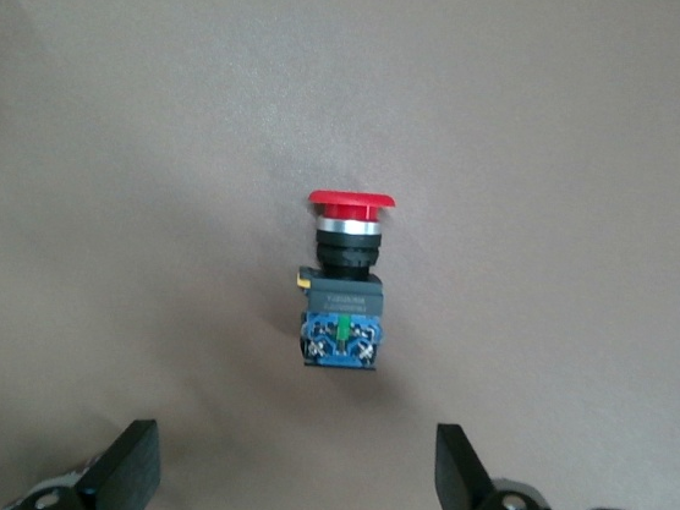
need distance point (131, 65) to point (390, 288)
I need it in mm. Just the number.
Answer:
161
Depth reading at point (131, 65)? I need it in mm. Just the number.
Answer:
218
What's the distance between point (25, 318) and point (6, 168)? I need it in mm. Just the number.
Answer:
71
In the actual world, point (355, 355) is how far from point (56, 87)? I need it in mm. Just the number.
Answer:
183
